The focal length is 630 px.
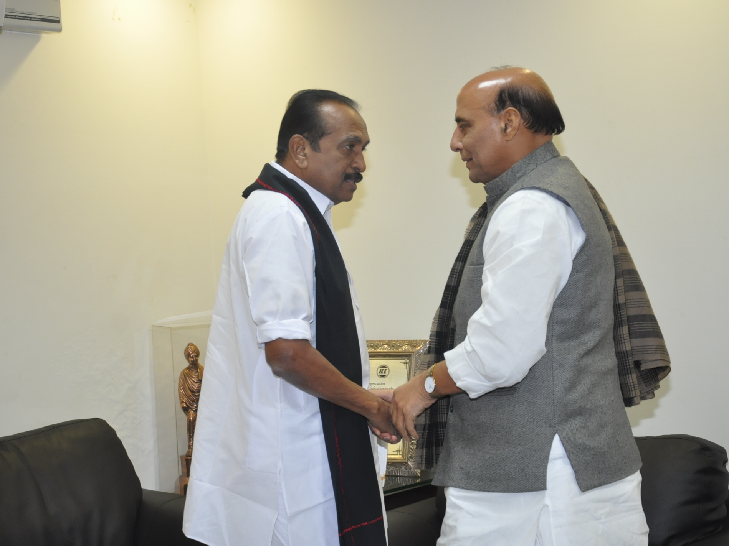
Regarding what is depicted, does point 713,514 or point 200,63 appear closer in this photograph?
point 713,514

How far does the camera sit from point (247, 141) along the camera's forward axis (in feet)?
11.1

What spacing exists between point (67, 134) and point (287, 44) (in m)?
1.18

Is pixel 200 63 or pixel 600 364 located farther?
pixel 200 63

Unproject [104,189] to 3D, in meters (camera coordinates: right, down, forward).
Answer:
(-1.20, -0.39, 2.89)

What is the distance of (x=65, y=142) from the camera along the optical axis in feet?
9.00

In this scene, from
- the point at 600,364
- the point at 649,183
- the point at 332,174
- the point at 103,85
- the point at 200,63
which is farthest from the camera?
the point at 200,63

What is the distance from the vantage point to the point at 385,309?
305 centimetres

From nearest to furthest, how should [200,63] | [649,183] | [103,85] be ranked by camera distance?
[649,183], [103,85], [200,63]

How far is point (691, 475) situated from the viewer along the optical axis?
6.52 ft

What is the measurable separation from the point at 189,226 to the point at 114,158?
21.3 inches

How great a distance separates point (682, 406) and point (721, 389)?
0.15 m

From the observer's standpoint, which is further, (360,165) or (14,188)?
(14,188)

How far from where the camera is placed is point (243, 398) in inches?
61.0

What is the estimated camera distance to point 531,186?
1398 millimetres

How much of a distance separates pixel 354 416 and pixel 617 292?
72 centimetres

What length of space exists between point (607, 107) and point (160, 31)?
7.36 feet

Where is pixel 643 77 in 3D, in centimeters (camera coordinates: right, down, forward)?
(104, -73, 238)

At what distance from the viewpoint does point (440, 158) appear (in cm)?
285

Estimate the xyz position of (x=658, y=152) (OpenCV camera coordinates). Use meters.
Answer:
(1.09, -0.45, 2.37)

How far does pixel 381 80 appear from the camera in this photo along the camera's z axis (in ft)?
9.82

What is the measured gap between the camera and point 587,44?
248cm

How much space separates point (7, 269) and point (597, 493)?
7.54 ft
